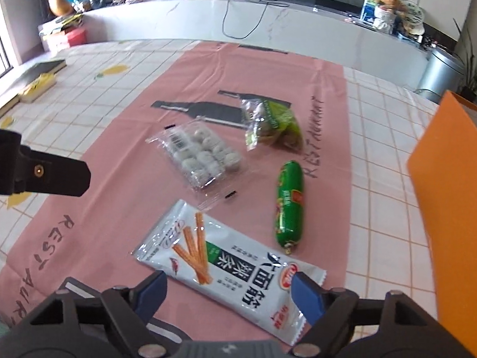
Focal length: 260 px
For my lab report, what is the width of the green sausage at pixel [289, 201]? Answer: The span of the green sausage at pixel [289, 201] from edge to edge is 2.2 cm.
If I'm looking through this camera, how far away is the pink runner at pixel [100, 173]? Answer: In this image, the depth of the pink runner at pixel [100, 173] is roughly 24.6 cm.
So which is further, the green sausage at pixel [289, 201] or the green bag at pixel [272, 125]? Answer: Comparing how far the green sausage at pixel [289, 201] and the green bag at pixel [272, 125] are from the camera, the farther is the green bag.
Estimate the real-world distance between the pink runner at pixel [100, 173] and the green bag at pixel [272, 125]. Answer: distance from the pink runner at pixel [100, 173] to the green bag at pixel [272, 125] is roughly 18.1 cm
